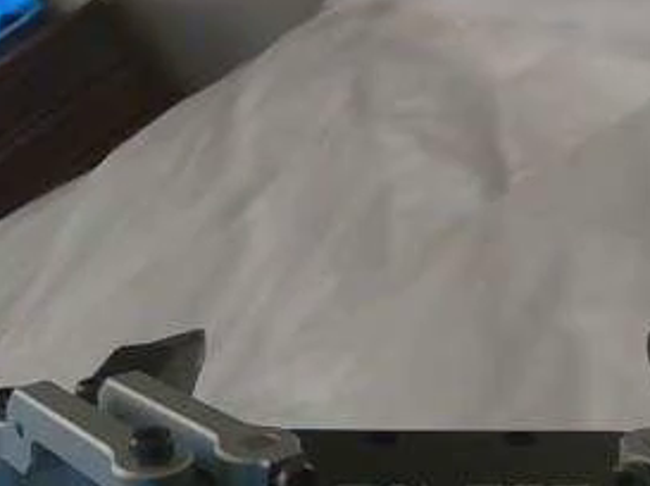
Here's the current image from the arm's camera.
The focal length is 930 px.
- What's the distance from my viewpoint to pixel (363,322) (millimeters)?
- 490 millimeters.
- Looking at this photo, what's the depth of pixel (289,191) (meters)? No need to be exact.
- 0.74 meters.
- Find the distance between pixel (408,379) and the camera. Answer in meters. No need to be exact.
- 0.41 meters.
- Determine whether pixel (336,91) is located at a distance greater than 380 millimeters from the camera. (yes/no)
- Yes.
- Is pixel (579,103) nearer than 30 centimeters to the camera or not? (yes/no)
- No.
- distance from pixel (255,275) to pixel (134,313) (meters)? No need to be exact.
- 0.12 meters.
